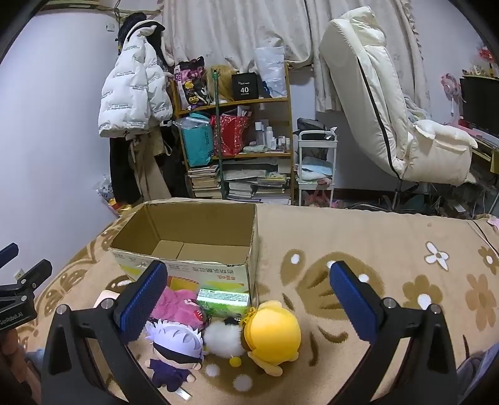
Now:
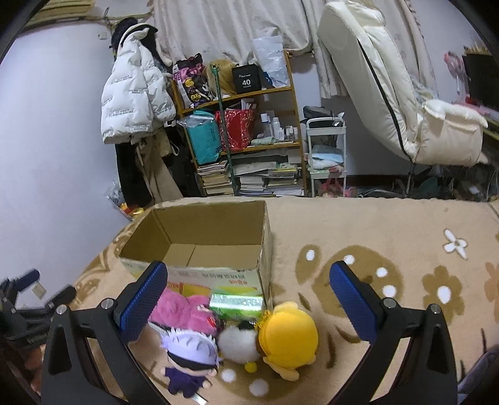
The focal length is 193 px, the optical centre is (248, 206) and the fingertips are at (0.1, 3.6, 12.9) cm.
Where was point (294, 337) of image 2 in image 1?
[279, 334]
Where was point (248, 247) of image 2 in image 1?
[235, 247]
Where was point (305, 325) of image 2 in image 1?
[290, 322]
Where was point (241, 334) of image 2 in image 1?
[227, 328]
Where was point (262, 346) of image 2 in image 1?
[247, 341]
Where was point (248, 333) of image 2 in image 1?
[233, 328]
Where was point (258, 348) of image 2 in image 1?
[243, 343]
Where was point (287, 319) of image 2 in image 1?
[272, 316]
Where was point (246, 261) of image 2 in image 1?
[236, 257]
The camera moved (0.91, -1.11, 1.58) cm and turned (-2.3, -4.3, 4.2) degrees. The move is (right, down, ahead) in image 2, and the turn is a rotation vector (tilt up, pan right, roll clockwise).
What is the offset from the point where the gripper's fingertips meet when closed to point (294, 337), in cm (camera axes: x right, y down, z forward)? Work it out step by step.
In image 1: (279, 334)
Lens distortion: too large to triangulate
Depth by eye ≈ 19.4 cm
Right of the camera ≈ 5.7 cm
Down from the camera ≈ 16.3 cm
Offset = (right, down, depth) − fingertips = (5.7, 16.3, 19.4) − (0.1, 3.6, 12.9) = (5.6, 12.7, 6.5) cm
If I closed now, would that point be between the fingertips? no
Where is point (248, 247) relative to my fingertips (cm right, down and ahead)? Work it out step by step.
In image 1: (235, 247)
Lens distortion: small
Without the rotation = (235, 247) rotated by (2.3, 4.3, -4.2) degrees = (252, 239)
Shift in y = 239 − 247 = -8 px, too small to triangulate
Depth by eye ≈ 39.3 cm
Right of the camera = (x − centre x) × depth / focal length = (248 − 248) × 39.3 / 193 = 0.0 cm
Down from the camera = (y − centre y) × depth / focal length = (247 − 206) × 39.3 / 193 = 8.3 cm
Offset = (right, down, depth) − fingertips = (0.0, 8.3, 39.3) − (0.1, 3.6, 12.9) = (-0.1, 4.7, 26.4) cm
If I closed now, would that point be between the fingertips? no
